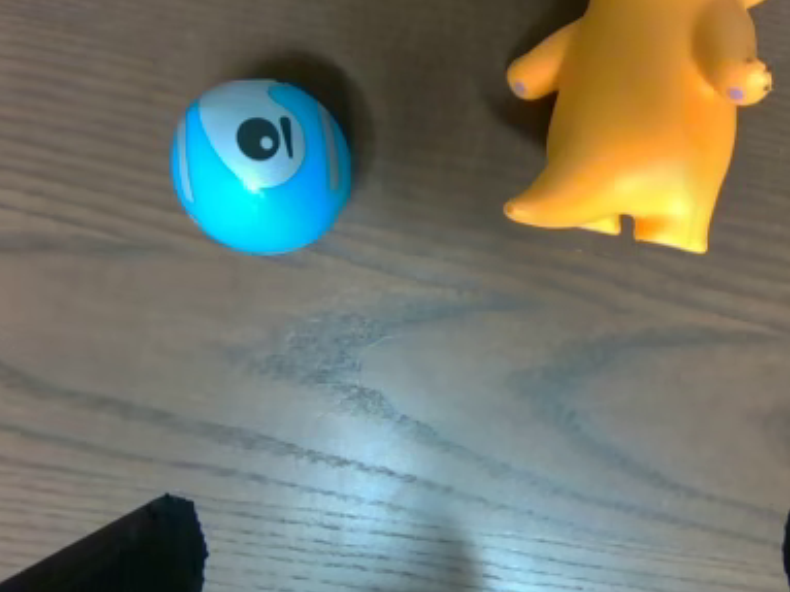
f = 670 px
**To bring the blue ball into the middle of the view after focusing on the yellow toy, should I tell the operator to pan left or right?**
left

**If the yellow toy is dragged toward the blue ball, which side of the yellow toy trails, left or right?**
right

